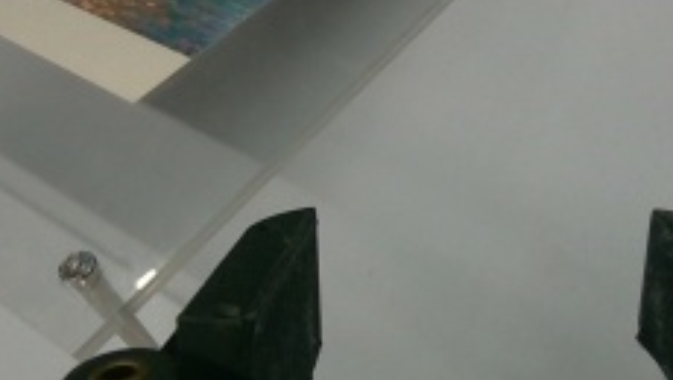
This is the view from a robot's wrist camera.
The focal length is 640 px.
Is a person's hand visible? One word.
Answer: No
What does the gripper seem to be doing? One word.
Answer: Reaching
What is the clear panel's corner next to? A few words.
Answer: The left dark gripper finger
I'd like the distance from the camera to the spot at column 103, row 296. Reply in plain English.
Answer: It's about 0.155m away.
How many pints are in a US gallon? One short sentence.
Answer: There are eight pints in a US gallon.
what is distance of pixel column 332, row 343 to the camera
Reply in plain English.
Answer: Around 0.194m.
